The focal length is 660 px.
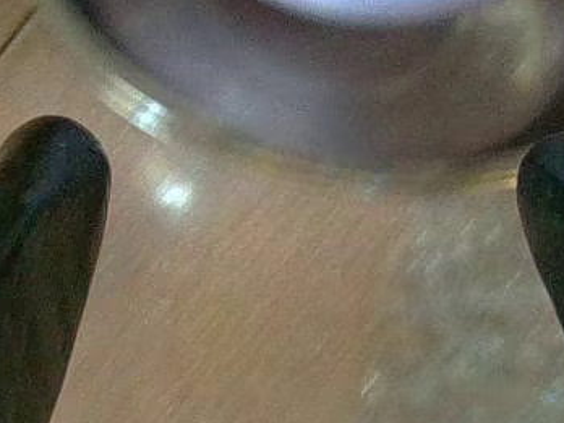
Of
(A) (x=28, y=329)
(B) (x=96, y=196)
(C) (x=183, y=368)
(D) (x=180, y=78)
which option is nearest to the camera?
(A) (x=28, y=329)

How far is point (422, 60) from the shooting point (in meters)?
0.194

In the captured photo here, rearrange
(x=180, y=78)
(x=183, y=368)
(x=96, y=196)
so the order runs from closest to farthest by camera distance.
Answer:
(x=96, y=196) → (x=183, y=368) → (x=180, y=78)

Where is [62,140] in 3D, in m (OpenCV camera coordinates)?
(-0.031, -0.010, 0.091)

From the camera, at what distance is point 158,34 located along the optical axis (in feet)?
0.604

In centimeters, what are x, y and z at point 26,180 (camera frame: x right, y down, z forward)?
(-3.1, -0.4, 8.0)

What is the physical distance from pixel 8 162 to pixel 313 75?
11.8cm

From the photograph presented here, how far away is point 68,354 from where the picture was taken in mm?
86

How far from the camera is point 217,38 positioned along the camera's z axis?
7.45 inches

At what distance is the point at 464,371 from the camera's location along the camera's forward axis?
160 mm

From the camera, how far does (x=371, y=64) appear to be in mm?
192

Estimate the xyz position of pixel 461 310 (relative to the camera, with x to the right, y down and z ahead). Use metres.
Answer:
(0.045, 0.024, 0.166)

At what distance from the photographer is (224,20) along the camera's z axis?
19.3cm

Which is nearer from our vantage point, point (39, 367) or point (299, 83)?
point (39, 367)

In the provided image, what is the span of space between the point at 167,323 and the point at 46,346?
8.2cm

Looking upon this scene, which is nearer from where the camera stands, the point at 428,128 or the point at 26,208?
the point at 26,208

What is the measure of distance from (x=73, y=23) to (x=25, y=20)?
1.72 inches

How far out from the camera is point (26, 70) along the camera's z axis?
183 millimetres

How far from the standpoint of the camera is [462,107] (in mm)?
189

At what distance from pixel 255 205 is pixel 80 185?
8.7 centimetres

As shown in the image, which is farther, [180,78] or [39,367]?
[180,78]

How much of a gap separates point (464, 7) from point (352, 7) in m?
0.029

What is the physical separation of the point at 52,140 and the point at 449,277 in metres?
0.112
